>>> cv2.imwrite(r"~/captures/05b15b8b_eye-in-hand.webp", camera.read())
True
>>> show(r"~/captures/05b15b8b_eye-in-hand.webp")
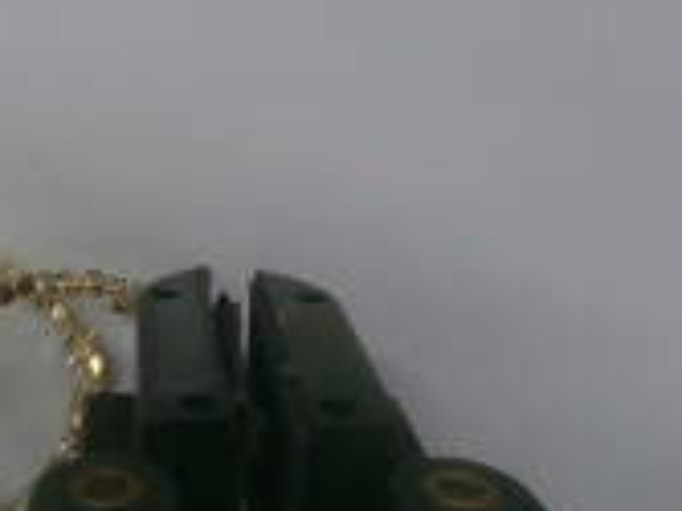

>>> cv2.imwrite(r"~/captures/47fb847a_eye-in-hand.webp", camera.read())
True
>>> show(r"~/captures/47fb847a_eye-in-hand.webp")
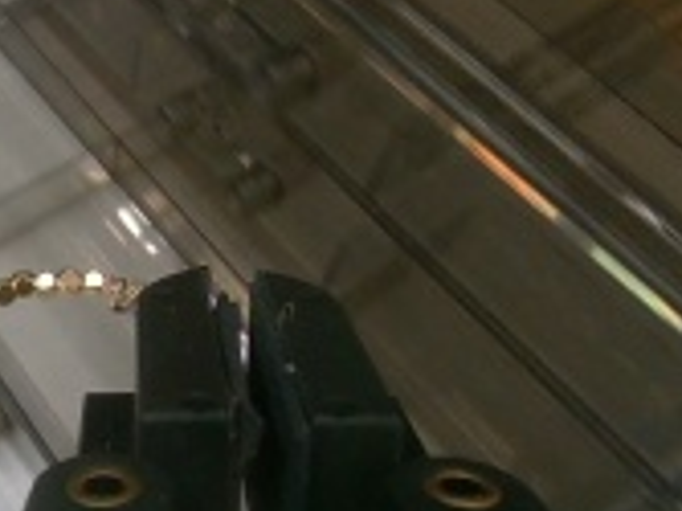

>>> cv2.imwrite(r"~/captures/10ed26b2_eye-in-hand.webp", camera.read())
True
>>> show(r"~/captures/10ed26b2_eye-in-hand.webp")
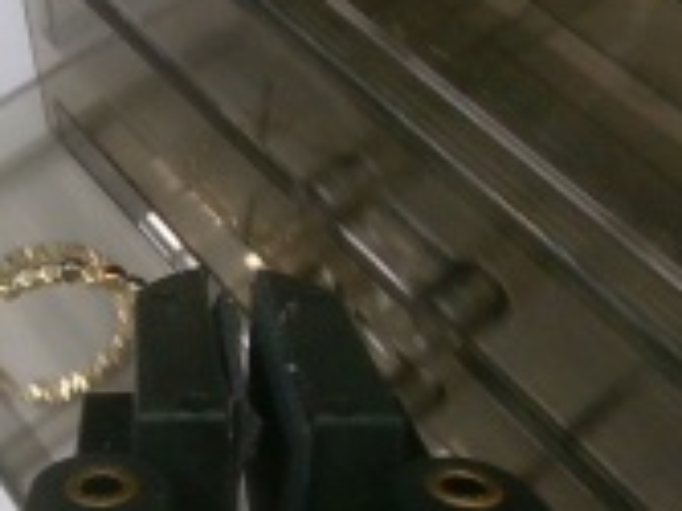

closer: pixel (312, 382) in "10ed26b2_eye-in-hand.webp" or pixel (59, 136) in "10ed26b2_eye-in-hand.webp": pixel (312, 382) in "10ed26b2_eye-in-hand.webp"
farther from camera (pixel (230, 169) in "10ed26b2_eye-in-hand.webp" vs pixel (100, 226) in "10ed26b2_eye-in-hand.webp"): pixel (100, 226) in "10ed26b2_eye-in-hand.webp"
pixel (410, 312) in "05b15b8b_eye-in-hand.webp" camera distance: 13.4 cm
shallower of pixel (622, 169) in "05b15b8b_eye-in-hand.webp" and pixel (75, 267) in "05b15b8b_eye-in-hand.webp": pixel (75, 267) in "05b15b8b_eye-in-hand.webp"
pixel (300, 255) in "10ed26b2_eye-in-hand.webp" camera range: 17.3 cm
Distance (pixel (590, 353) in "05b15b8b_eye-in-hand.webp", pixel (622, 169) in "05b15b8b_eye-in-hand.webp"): 3.4 cm
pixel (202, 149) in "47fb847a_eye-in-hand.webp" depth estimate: 20.7 cm
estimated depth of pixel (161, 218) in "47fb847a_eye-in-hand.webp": 23.8 cm
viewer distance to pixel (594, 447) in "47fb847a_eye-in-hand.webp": 16.5 cm
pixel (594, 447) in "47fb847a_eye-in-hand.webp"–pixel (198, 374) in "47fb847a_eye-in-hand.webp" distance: 10.1 cm
